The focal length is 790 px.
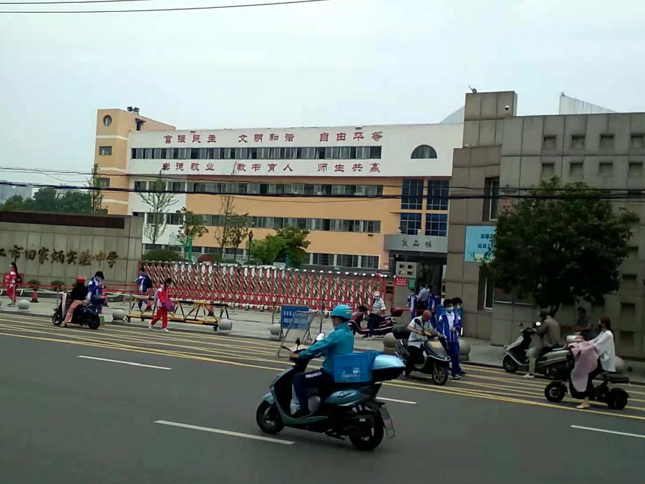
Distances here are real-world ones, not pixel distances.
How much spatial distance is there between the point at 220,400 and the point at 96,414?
216 cm

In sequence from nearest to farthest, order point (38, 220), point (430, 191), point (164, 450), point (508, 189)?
1. point (164, 450)
2. point (508, 189)
3. point (38, 220)
4. point (430, 191)

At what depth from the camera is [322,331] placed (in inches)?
1115

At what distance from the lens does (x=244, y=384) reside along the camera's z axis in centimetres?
1379

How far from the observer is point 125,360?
16064 millimetres

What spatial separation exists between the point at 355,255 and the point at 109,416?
6090 cm

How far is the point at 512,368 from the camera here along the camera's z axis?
20.6 metres

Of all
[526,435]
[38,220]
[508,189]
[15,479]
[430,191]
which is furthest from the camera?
[430,191]

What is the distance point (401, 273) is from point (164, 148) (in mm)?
52064

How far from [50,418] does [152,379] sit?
3.82 meters

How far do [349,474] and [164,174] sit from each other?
72.1m

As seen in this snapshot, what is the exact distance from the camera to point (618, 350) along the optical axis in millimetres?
24231

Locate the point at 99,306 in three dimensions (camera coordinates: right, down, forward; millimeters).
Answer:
(-6737, 1935, 23917)

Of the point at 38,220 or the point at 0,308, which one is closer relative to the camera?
the point at 0,308

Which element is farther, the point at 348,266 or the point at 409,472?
the point at 348,266

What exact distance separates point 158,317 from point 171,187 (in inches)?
2036

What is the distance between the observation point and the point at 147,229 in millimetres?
74558

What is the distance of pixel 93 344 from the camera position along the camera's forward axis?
738 inches

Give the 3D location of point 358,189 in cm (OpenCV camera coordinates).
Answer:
(321, -472, 7165)

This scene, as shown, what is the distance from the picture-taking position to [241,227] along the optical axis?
65.3 meters

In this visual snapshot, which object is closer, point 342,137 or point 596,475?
point 596,475

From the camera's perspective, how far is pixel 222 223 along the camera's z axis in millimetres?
72553

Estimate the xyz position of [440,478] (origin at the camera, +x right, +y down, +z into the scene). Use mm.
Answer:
(1212, 2427, 8168)
